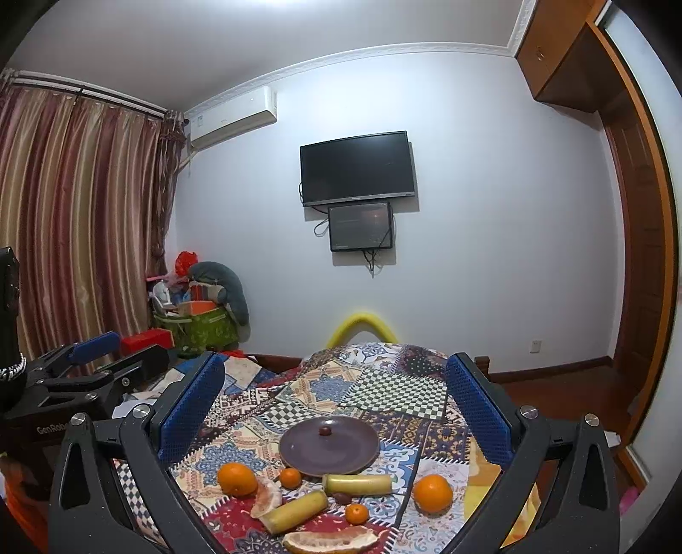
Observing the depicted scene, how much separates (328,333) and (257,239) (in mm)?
864

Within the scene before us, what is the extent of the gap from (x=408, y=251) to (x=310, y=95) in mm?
1382

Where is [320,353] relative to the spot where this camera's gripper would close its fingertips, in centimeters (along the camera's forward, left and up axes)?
(90.3, 5.5, -24.5)

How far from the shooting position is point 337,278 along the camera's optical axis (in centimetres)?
175.3

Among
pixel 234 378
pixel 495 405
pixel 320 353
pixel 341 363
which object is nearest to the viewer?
pixel 495 405

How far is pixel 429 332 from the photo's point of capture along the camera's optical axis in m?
1.626

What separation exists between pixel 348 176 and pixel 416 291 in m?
0.843

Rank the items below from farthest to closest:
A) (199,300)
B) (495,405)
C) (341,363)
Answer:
1. (199,300)
2. (341,363)
3. (495,405)

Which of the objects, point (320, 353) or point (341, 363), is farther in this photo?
point (320, 353)

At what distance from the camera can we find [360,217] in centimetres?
157.8

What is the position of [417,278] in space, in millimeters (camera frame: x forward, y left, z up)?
(1603, -527, 25)

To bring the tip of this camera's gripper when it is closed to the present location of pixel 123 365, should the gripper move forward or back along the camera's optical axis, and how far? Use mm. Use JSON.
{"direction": "back", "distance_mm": 21}

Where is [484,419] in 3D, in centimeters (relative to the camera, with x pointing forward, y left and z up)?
(7.3, -5.3, -4.8)

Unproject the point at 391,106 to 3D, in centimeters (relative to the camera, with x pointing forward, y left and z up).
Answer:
(148.1, -39.2, 120.7)

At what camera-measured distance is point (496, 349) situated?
4.936 feet

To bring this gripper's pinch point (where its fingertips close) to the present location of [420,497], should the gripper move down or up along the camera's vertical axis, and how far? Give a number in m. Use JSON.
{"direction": "down", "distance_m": 0.277}

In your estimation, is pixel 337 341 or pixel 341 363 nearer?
pixel 341 363

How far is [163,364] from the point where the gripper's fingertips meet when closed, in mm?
105

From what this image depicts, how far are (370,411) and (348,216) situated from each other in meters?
1.246

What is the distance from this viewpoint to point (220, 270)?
1841mm

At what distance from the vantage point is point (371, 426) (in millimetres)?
490

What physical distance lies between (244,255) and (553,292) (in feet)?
7.471

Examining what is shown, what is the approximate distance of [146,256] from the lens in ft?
5.882

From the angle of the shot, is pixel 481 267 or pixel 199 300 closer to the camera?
pixel 481 267

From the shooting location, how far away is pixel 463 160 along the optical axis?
1.406 metres

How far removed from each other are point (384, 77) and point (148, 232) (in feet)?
7.281

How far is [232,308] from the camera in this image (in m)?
1.874
